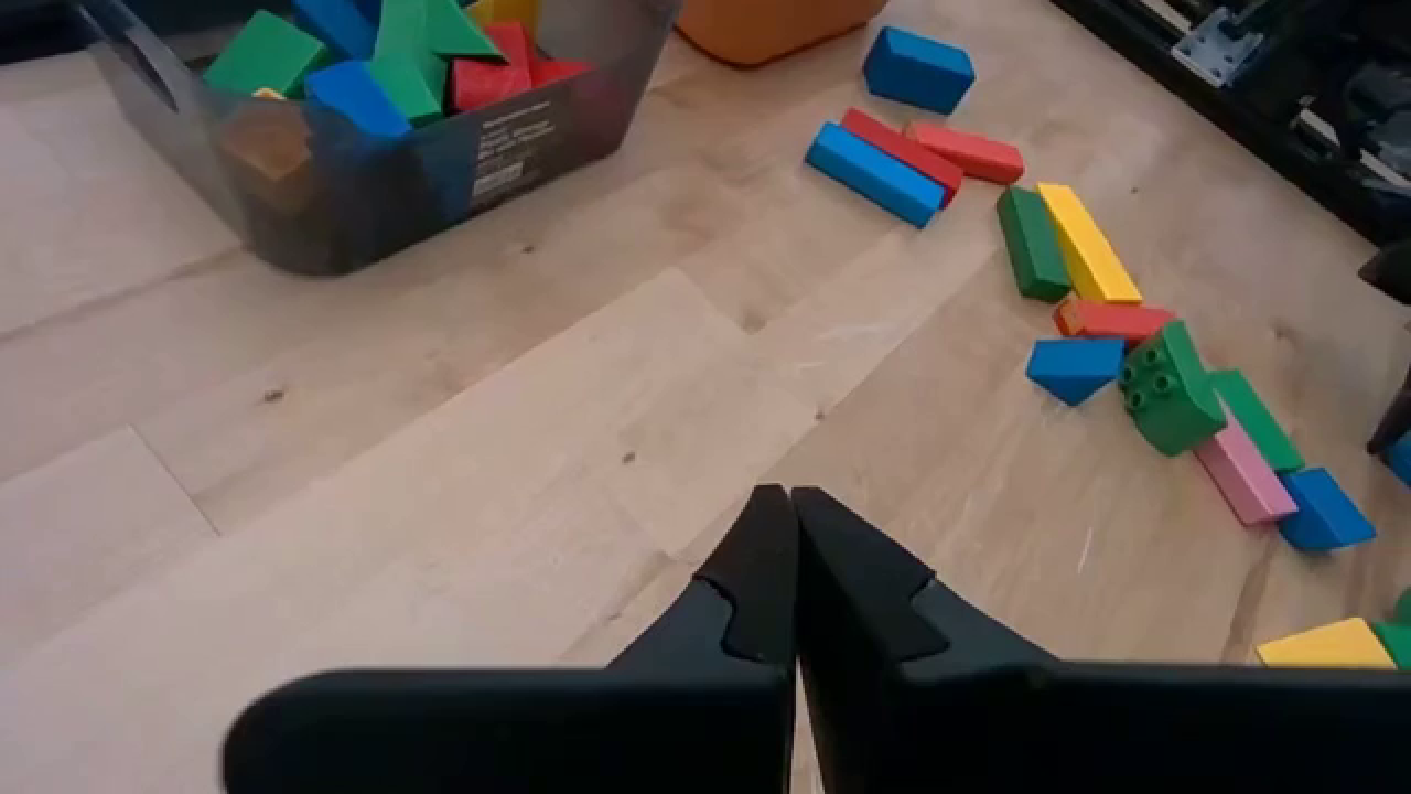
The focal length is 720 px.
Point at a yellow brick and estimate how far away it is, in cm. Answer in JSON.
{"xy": [1099, 276], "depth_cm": 39.0}
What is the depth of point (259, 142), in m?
0.209
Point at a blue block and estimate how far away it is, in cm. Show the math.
Pixel: (845, 155)
Endpoints: (814, 139), (938, 211)
Apparent size = sqrt((938 - 814)^2 + (211 - 139)^2) = 143 px
Actual size ≈ 7.6 cm
Depth = focal length * actual size / apparent size = 720 * 7.6 / 143 = 38.3 cm
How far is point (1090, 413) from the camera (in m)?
0.353
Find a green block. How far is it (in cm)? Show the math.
Pixel: (1173, 404)
Endpoints: (1146, 345), (1192, 446)
Apparent size = sqrt((1192 - 1146)^2 + (446 - 345)^2) = 111 px
Actual size ≈ 5.3 cm
Depth = focal length * actual size / apparent size = 720 * 5.3 / 111 = 34.4 cm
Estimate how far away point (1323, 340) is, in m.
0.466
